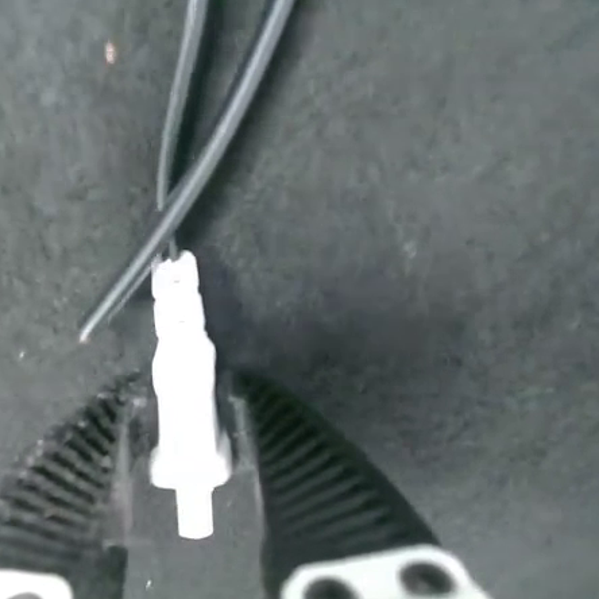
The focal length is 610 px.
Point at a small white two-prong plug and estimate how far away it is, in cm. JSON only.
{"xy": [182, 405], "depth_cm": 11.6}
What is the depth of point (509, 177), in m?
0.101
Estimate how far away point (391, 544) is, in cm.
8.5
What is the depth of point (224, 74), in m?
0.095
